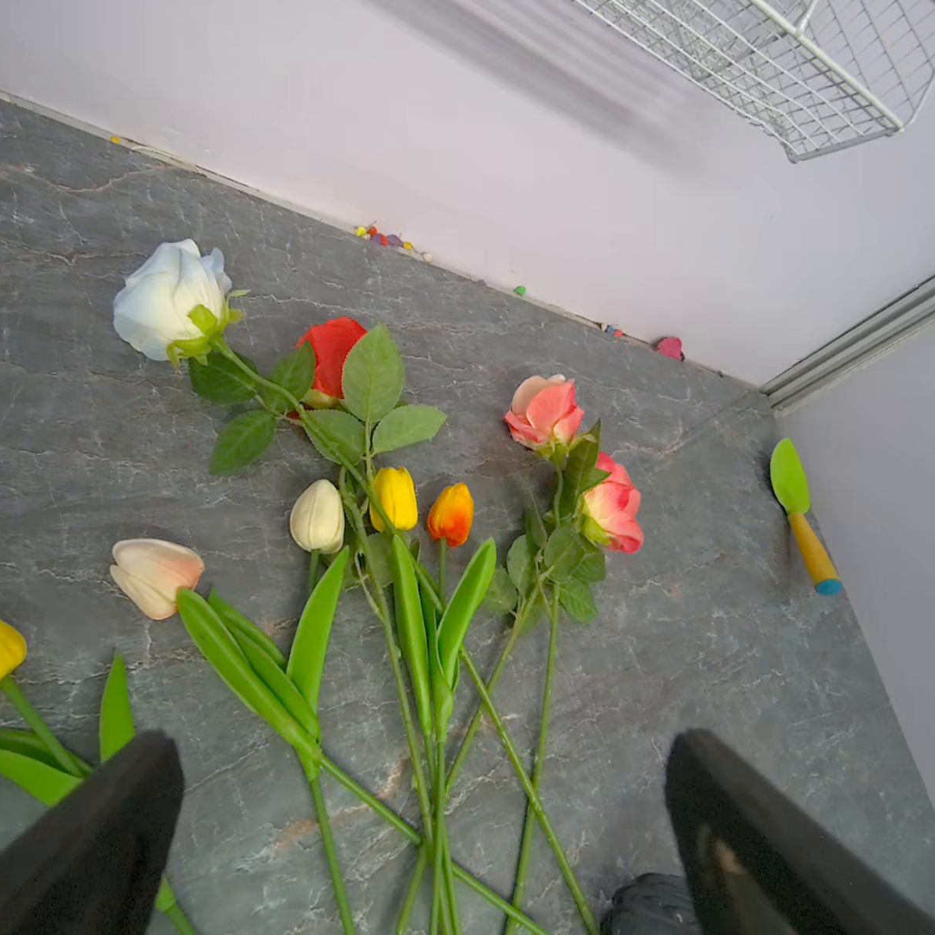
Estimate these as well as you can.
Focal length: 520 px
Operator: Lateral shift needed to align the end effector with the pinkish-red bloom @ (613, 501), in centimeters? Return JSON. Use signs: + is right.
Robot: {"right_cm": 16.8}
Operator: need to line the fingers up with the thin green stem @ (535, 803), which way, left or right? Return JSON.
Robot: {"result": "right"}
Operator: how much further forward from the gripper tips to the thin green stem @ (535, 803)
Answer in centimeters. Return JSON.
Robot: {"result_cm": 14.7}
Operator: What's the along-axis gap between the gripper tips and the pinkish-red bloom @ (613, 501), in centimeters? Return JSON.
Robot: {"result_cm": 31.9}
